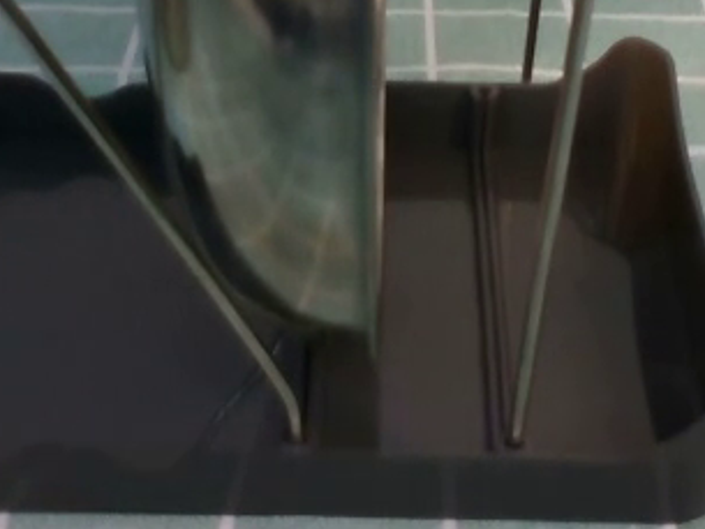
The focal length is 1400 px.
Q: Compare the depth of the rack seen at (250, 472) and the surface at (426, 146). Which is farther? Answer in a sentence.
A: The surface at (426, 146) is deeper.
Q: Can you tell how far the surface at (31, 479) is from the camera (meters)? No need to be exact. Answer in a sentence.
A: I'd say 0.32 metres.
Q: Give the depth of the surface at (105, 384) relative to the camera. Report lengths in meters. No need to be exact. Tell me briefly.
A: Estimated at 0.36 metres.
